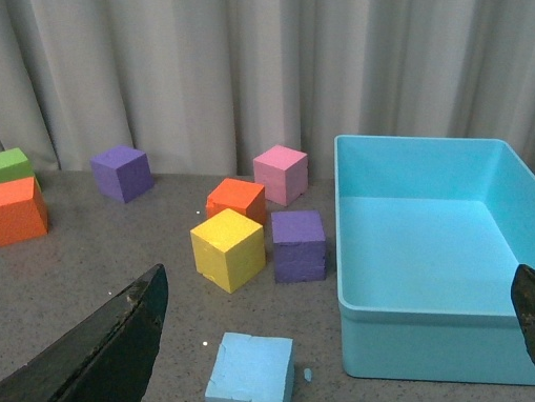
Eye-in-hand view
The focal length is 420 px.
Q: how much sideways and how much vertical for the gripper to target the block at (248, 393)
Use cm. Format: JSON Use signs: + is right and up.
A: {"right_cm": -4.4, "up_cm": -22.2}
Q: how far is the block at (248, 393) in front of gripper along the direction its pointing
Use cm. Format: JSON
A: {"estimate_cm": 11.4}
